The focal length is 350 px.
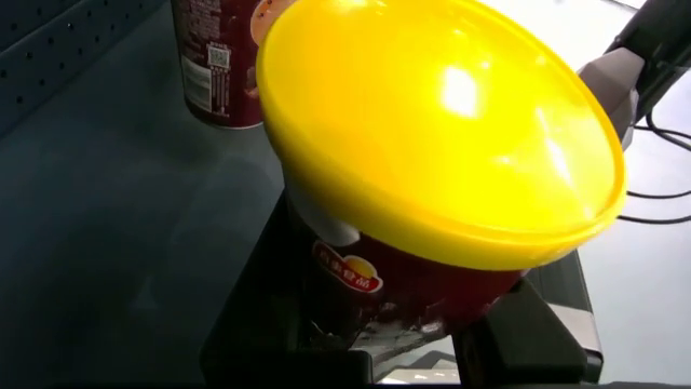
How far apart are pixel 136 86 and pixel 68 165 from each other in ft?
0.331

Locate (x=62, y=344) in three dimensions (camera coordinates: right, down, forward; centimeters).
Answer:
(-16.2, 8.1, 20.2)

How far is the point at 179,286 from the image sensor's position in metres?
0.233

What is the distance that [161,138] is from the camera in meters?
0.292

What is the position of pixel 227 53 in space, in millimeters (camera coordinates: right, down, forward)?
(-71, -89, 212)

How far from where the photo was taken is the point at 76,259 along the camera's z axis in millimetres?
228

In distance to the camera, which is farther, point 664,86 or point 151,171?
point 664,86

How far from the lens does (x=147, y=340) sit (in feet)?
0.692

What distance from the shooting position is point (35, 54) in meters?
0.275

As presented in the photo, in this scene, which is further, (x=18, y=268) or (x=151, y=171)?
(x=151, y=171)

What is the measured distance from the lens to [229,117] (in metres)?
0.247

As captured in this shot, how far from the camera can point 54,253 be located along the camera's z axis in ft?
0.746

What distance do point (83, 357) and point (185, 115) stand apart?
0.199 metres

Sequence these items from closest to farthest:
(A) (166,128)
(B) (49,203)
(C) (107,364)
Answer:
(C) (107,364) → (B) (49,203) → (A) (166,128)

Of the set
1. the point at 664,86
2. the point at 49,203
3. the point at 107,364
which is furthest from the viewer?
the point at 664,86

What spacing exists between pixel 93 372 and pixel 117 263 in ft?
0.216

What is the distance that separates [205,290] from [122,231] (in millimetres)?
73

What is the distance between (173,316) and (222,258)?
47 mm

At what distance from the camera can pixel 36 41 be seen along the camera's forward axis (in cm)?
27.3

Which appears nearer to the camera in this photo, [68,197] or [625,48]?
[68,197]

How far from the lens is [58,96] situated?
30.0 centimetres

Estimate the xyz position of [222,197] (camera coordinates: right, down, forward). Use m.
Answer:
(-0.094, -0.003, 0.273)

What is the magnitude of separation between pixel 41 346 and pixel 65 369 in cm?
1.9
